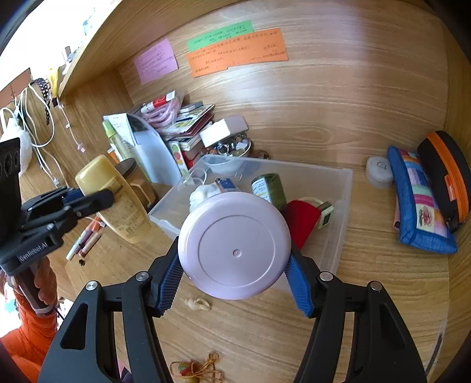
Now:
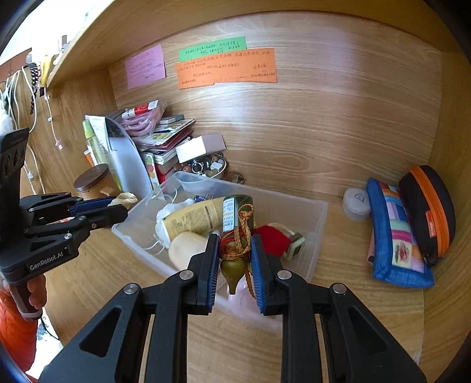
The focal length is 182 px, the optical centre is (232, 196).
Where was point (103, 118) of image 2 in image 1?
[124, 114]
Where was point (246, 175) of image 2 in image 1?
[271, 152]
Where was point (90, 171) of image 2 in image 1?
[117, 167]
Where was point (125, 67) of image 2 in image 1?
[135, 65]
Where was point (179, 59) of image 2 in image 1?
[188, 49]
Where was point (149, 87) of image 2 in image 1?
[162, 80]
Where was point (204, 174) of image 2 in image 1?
[230, 154]
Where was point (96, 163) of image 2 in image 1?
[121, 160]
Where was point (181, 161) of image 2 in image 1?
[206, 145]
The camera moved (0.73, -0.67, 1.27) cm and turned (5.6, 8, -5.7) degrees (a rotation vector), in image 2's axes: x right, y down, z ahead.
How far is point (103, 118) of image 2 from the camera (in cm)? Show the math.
In image 1: (124, 114)
Lens distortion: too large to triangulate
Estimated depth ~ 22.5 cm
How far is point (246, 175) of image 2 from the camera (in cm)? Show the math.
In image 1: (271, 152)
Lens distortion: small
Corrected for the turn = (271, 152) rotated by (-5.6, -8, 5.7) degrees = (248, 174)
Disparity in x = 248 - 246 = 2 px, too small to triangulate
Estimated depth ~ 39.5 cm
